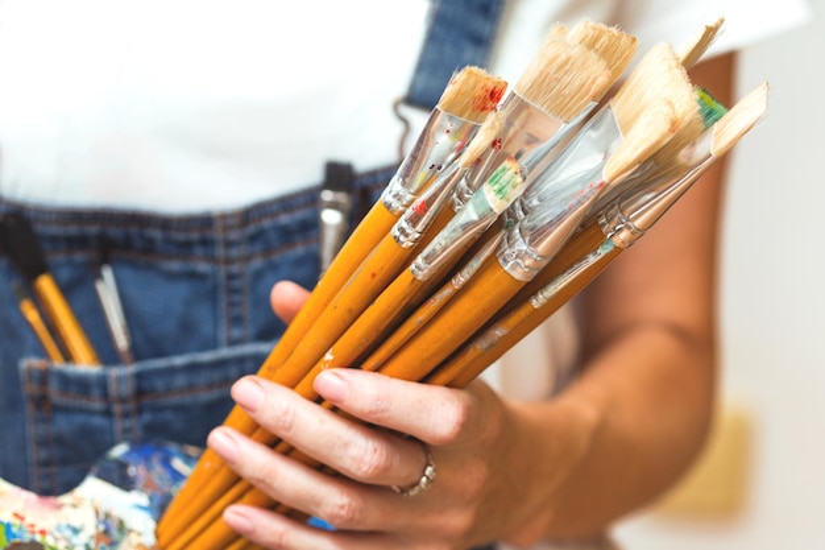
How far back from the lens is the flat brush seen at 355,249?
476 mm
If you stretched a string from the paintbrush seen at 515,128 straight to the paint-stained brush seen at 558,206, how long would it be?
27 mm
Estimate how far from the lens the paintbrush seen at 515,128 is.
438 mm
